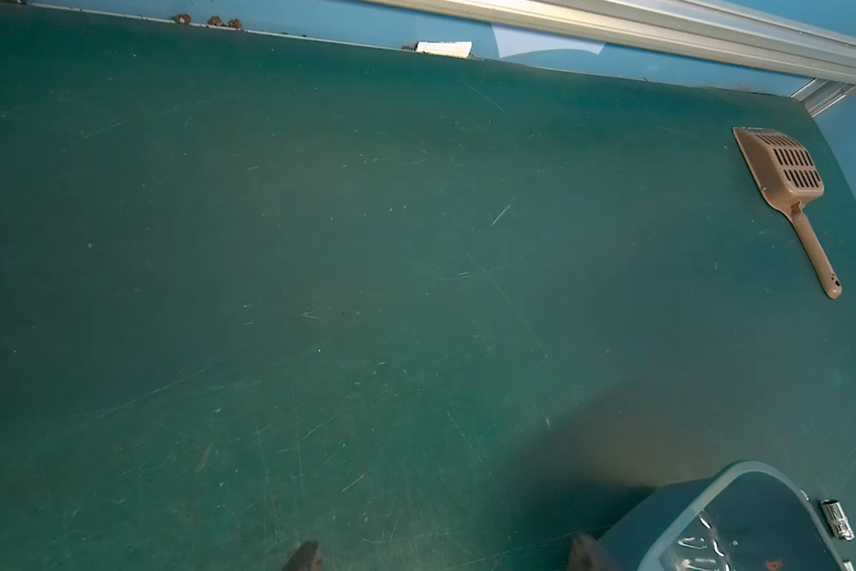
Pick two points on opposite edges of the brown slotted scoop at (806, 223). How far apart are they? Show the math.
True span: about 17.5 cm
Opposite edges: (764, 129), (839, 294)
Apparent span = sqrt((839 - 764)^2 + (294 - 129)^2) = 181 px
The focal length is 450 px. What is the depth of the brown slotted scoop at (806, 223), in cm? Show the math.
Distance = focal length * true span / apparent span = 450 * 17.5 / 181 = 43.5 cm
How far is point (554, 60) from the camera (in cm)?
39.9
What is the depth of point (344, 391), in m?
0.229
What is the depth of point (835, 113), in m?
0.612
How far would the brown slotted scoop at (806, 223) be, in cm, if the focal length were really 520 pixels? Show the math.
Distance = focal length * true span / apparent span = 520 * 17.5 / 181 = 50.3 cm
